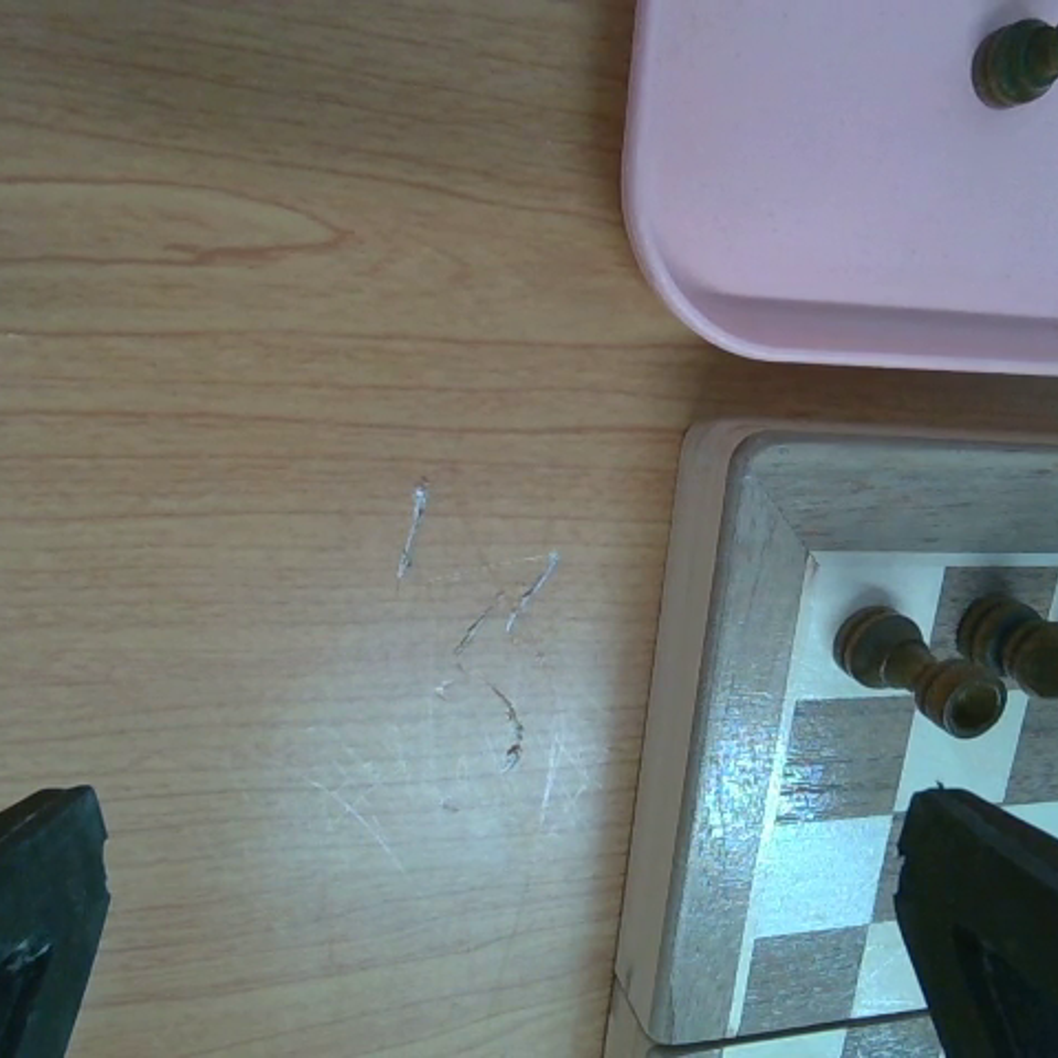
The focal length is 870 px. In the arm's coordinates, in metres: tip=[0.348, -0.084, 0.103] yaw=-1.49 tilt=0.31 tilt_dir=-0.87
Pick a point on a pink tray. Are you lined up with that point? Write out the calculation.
Pink tray: at (836, 208)
Spot straight below the gripper: (394, 590)
Offset right in the picture: about 0.093 m
Offset up in the picture: about 0.078 m
Picture right, in the arm's axes = (cos(yaw), sin(yaw)) = (cos(-1.49), sin(-1.49)) = (0.081, -0.997)
Picture up, in the arm's axes = (-sin(yaw), cos(yaw)) = (0.997, 0.081)
Move = offset right * picture right + offset up * picture up = 0.093 * (0.081, -0.997) + 0.078 * (0.997, 0.081) = (0.085, -0.086) m
Goal = tip + move = (0.348, -0.084) + (0.085, -0.086) = (0.433, -0.170) m
Distance to move = sqrt(0.085^2 + (-0.086)^2) = 0.121 m
Lined up (within 0.02 m)? 0.121 >= 0.02, so no
